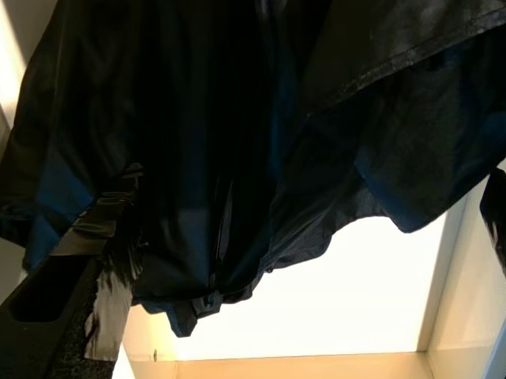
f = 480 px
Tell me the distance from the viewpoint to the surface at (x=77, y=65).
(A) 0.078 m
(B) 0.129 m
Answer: B
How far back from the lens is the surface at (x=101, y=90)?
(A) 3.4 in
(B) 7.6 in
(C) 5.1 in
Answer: C
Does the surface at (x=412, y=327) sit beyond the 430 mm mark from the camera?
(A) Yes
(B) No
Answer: B
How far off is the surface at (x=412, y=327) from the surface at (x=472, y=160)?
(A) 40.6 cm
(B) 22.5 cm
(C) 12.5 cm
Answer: B
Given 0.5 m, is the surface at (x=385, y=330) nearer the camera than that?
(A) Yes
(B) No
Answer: A
